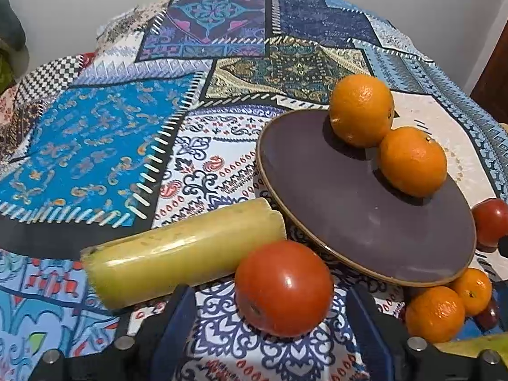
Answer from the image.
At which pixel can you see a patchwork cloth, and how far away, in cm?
94,145, 20 centimeters
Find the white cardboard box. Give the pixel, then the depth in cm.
This photo doesn't show any white cardboard box.
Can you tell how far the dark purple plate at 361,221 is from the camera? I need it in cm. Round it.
Around 18 centimeters.
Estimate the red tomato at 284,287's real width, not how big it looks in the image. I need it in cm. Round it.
Around 4 centimeters.
